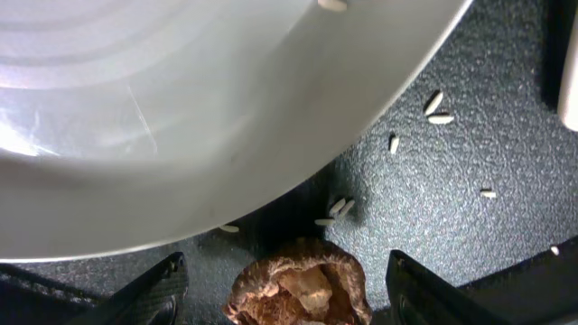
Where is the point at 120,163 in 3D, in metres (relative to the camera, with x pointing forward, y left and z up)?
(0.083, 0.048, 0.000)

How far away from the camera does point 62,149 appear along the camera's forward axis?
8.0 centimetres

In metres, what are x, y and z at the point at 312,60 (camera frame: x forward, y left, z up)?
(0.073, -0.006, 0.026)

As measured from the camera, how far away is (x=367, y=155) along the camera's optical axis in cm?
9.1

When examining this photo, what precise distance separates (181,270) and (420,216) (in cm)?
8.4

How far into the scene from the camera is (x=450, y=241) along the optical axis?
11.4cm

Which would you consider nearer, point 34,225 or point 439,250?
point 34,225

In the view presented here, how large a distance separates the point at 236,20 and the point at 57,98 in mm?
49

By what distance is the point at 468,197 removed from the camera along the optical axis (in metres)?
0.104

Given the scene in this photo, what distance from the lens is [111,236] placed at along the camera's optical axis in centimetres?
7.4

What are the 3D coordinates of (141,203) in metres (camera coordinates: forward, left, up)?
(0.081, 0.041, -0.011)

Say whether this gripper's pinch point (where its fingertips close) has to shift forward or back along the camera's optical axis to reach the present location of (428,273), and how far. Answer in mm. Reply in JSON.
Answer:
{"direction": "back", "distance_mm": 20}

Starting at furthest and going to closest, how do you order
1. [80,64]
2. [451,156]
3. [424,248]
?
[424,248] → [451,156] → [80,64]

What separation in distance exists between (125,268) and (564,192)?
6.39 inches

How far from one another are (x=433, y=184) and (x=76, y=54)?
4.29 inches

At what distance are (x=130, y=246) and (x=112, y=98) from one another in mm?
38

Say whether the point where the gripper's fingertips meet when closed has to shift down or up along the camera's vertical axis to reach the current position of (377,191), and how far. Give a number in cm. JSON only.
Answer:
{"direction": "up", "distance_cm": 2.4}

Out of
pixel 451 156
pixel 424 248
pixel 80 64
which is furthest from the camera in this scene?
pixel 424 248

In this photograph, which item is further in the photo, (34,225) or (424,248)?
(424,248)

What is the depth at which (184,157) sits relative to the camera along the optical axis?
0.084 meters

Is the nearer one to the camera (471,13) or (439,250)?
(471,13)

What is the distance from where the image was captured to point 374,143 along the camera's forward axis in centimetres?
8.9

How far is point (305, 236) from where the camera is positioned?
0.346ft

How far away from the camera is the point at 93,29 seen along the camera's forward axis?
66mm

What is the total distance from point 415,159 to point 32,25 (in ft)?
0.347

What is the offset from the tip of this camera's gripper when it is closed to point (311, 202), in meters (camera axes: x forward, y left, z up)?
(0.003, -0.008, 0.021)

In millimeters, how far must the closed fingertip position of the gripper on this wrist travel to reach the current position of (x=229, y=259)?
24
